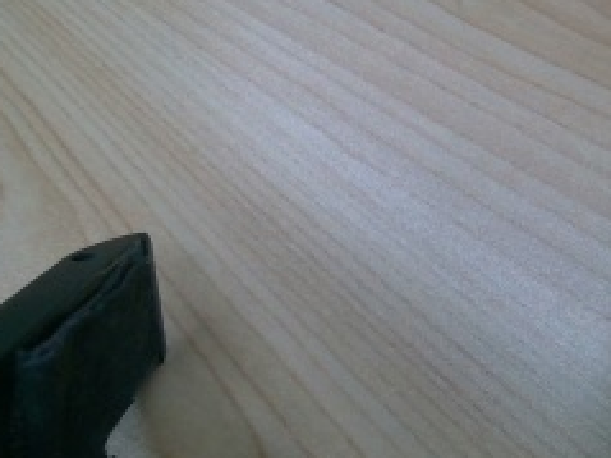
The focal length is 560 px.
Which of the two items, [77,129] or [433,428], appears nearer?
[433,428]

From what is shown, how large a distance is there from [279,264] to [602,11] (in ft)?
0.31

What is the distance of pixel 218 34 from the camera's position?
5.07 inches

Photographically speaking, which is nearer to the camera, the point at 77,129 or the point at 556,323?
the point at 556,323

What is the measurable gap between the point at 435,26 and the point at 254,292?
7.3 centimetres

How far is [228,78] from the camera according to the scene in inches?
4.85

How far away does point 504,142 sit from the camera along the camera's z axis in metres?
0.11

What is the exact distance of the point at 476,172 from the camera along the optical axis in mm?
107

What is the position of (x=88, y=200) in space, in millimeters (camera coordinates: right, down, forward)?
(-41, -6, 114)

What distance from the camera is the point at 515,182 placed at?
105mm

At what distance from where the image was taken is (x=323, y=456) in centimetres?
8.9

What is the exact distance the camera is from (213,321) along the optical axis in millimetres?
100

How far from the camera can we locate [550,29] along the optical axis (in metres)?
0.12

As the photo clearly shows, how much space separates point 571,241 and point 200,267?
0.226ft

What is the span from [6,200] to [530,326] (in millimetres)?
102

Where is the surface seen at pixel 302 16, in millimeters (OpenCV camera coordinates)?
(0, -50, 129)

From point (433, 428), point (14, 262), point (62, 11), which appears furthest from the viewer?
point (62, 11)

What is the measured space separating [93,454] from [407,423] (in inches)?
1.80

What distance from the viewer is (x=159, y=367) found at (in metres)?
0.10

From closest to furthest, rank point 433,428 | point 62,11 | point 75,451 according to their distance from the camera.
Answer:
point 75,451 → point 433,428 → point 62,11

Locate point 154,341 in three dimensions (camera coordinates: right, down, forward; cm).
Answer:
(-2.3, 1.7, 9.1)

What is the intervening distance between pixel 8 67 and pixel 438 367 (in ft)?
0.37
